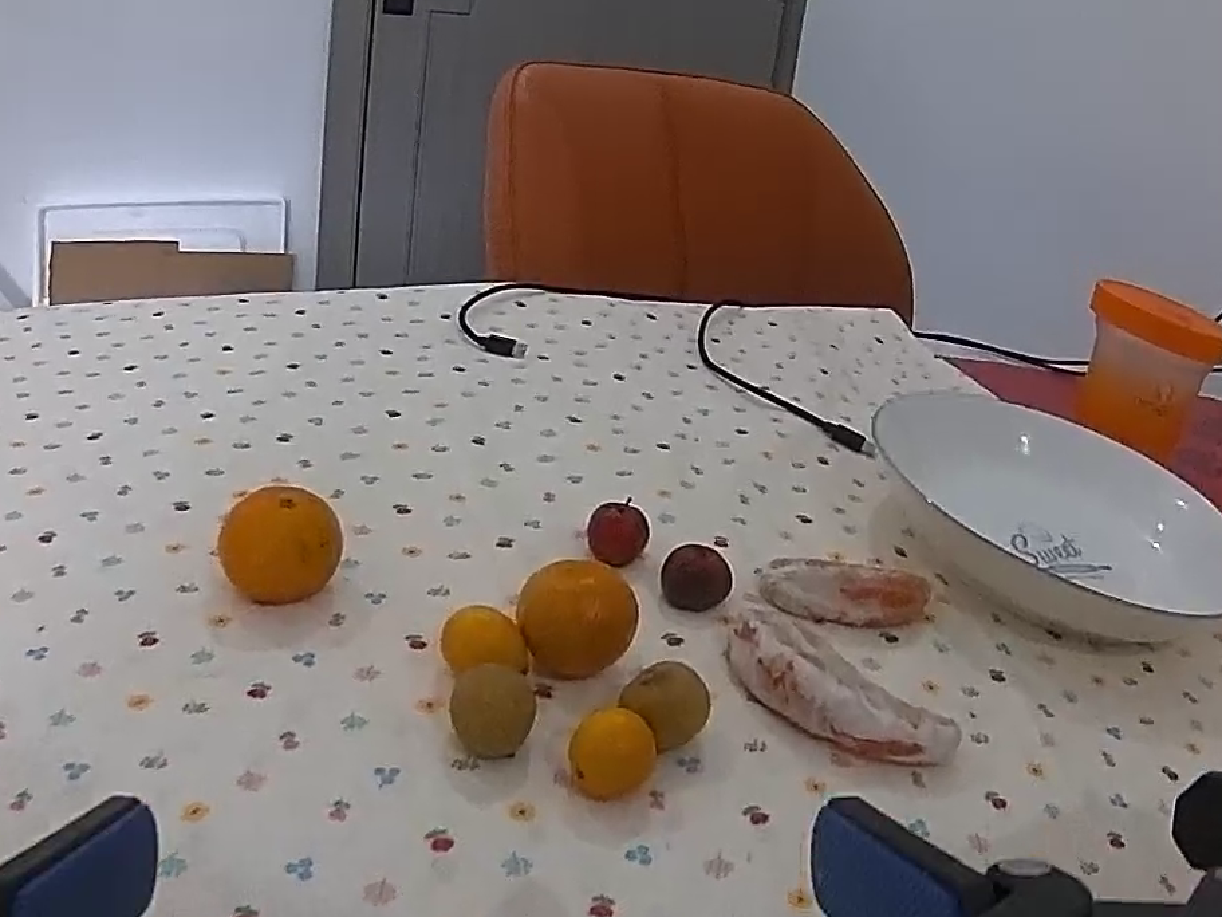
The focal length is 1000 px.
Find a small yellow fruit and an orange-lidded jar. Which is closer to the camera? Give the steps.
Small yellow fruit: at (615, 748), depth ≈ 27.2 cm
Orange-lidded jar: at (1158, 349), depth ≈ 51.2 cm
Depths: 27.2 < 51.2
Answer: small yellow fruit
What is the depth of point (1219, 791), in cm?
15.2
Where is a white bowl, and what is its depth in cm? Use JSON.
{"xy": [1084, 536], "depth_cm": 44.4}
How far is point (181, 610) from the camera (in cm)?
33.3
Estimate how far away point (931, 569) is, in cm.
40.8
